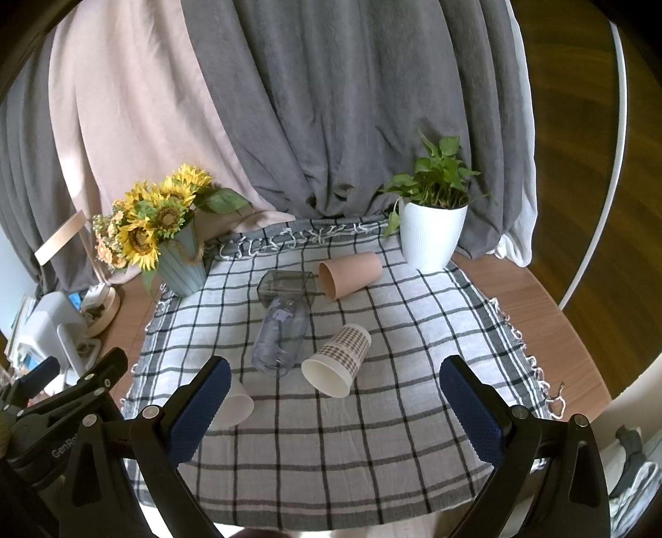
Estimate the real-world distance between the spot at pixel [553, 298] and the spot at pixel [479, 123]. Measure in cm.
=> 41.2cm
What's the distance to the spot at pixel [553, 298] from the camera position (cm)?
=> 42.0cm
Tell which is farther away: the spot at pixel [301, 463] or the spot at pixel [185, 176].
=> The spot at pixel [185, 176]
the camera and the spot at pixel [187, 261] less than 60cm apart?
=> Yes
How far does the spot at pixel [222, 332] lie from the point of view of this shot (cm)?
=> 43.8cm
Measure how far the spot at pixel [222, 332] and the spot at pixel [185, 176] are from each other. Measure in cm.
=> 32.1cm
